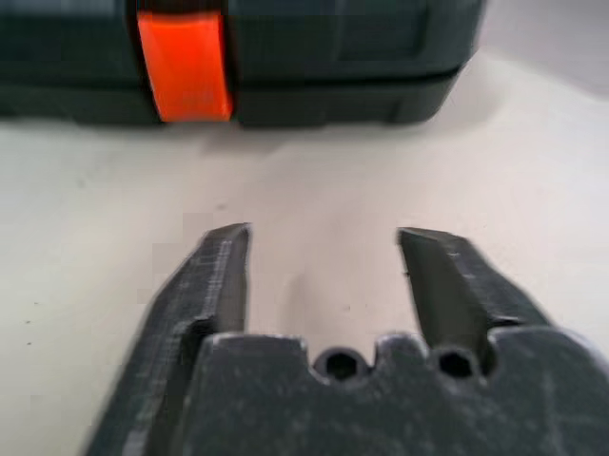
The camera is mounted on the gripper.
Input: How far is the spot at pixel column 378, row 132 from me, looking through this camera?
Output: 179 mm.
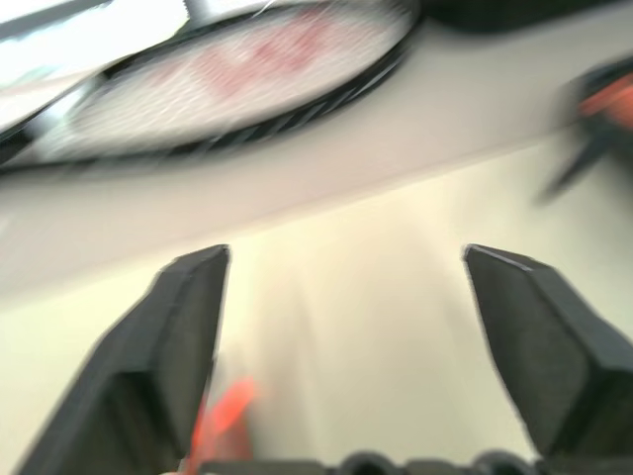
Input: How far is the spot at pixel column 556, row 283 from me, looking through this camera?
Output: 73 mm.
